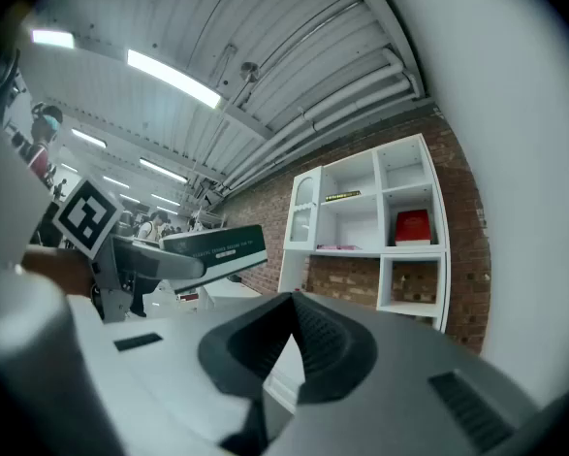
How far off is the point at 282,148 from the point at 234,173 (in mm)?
1226

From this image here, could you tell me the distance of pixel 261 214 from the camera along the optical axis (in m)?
2.23

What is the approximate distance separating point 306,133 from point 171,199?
606.9 cm

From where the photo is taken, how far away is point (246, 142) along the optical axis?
2.22m

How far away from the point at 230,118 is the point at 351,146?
1.54m

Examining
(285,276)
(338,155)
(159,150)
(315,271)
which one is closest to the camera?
(285,276)

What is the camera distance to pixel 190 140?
89.24 inches

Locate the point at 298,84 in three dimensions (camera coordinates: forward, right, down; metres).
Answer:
(1.173, 0.140, -1.540)

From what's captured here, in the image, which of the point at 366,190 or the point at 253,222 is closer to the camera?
the point at 366,190

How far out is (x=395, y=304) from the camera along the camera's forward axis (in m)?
0.64

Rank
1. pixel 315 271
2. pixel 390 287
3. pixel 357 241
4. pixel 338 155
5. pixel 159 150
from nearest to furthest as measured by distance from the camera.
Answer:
pixel 390 287, pixel 357 241, pixel 315 271, pixel 338 155, pixel 159 150

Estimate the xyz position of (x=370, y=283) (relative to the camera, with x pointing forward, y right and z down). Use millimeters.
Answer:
(865, 572, 378)

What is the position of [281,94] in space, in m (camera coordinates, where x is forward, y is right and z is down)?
(1.321, -0.042, -1.539)

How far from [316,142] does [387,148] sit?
107.8cm

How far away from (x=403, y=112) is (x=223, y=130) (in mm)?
2445

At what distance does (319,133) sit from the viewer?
1.45 m

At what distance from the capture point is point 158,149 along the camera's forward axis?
95.89 inches

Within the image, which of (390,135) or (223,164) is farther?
(223,164)

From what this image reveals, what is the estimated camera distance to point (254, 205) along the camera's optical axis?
2524 mm

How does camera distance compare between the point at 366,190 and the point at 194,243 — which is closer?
the point at 194,243

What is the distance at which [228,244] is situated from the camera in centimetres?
20.6

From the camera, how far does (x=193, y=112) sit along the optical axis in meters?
1.63

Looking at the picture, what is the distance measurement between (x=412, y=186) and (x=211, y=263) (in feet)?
2.77
